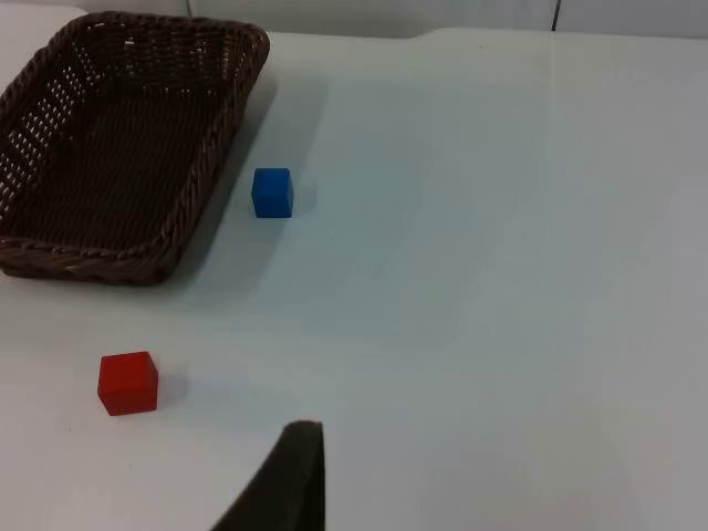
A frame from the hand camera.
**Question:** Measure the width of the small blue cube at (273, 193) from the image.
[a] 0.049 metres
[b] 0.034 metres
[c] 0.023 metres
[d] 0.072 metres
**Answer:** b

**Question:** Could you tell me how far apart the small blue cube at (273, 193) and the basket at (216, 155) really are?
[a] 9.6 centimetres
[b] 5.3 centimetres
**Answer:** b

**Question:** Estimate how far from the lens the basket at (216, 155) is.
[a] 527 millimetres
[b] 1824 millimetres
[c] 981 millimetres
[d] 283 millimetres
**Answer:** a

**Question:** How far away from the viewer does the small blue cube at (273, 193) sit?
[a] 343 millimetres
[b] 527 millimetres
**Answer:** b

